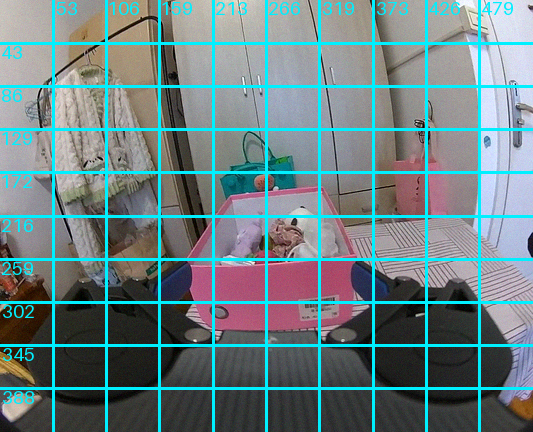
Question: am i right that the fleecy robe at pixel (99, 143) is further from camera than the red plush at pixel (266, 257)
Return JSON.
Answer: {"answer": true}

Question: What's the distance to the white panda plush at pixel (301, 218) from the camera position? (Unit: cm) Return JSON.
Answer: {"answer_cm": 47.9}

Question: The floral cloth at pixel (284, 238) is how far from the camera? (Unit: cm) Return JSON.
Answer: {"answer_cm": 41.8}

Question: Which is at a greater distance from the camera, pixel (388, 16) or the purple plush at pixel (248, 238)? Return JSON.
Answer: {"answer": "pixel (388, 16)"}

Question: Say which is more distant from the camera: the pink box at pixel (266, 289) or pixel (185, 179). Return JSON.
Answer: {"answer": "pixel (185, 179)"}

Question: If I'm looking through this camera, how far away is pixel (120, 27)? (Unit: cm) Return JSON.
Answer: {"answer_cm": 102.5}

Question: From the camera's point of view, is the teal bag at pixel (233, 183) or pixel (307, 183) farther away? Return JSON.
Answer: {"answer": "pixel (307, 183)"}

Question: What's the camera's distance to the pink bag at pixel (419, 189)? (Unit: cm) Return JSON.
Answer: {"answer_cm": 86.7}

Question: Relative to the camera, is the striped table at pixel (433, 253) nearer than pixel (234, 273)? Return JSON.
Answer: {"answer": false}

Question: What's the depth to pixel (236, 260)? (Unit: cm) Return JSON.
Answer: {"answer_cm": 40.1}

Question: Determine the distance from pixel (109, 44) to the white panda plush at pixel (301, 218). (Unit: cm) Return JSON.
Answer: {"answer_cm": 158.5}

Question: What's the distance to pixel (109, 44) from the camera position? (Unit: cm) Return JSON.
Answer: {"answer_cm": 105.5}

